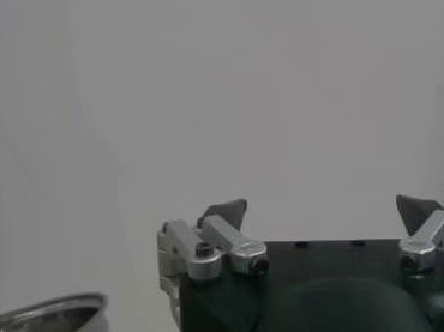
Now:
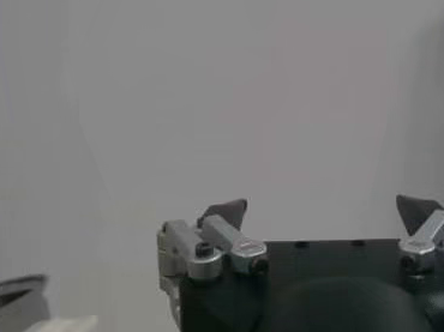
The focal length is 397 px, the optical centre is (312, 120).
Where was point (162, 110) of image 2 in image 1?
[204, 119]
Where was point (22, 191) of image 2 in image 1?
[74, 202]
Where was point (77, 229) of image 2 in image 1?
[127, 239]
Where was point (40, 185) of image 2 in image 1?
[90, 196]
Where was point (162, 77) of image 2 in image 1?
[202, 85]
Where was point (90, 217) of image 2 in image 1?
[139, 227]
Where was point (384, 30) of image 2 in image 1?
[427, 27]
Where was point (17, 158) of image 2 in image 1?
[68, 171]
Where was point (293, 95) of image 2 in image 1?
[334, 98]
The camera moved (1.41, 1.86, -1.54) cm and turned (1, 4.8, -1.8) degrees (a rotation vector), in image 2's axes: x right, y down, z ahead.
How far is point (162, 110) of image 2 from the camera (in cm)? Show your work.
Same point in image 1: (204, 119)
Lens distortion: small
Without the rotation = (204, 119) rotated by (-1, -4.8, 1.8) degrees = (167, 122)
Shift in y = 122 − 110 = 12 px
Pixels from centre = 122 − 120 = 2 px
Depth = (focal length × move down − pixels from centre × move ahead) ÷ shift = (397 × 1.86 − 2 × (-1.54)) ÷ 12 = (738.42 − (-3.08)) ÷ 12 = 741.5 ÷ 12 = 61.8 cm
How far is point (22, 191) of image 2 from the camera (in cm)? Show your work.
Same point in image 1: (74, 202)
Lens distortion: small
Without the rotation = (74, 202) rotated by (-1, -4.8, 1.8) degrees = (22, 206)
Shift in y = 206 − 191 = 15 px
Pixels from centre = 206 − 120 = 86 px
Depth = (focal length × move down − pixels from centre × move ahead) ÷ shift = (397 × 1.86 − 86 × (-1.54)) ÷ 15 = (738.42 − (-132.44)) ÷ 15 = 870.86 ÷ 15 = 58.1 cm
